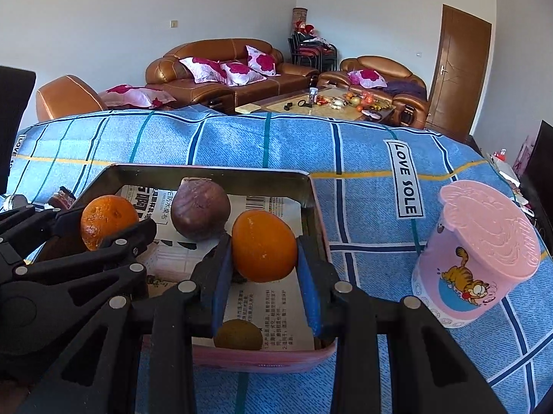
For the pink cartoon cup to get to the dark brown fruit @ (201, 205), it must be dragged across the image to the left.
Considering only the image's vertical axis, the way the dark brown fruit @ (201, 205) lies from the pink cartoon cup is up.
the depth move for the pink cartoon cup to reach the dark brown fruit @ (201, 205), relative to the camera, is farther
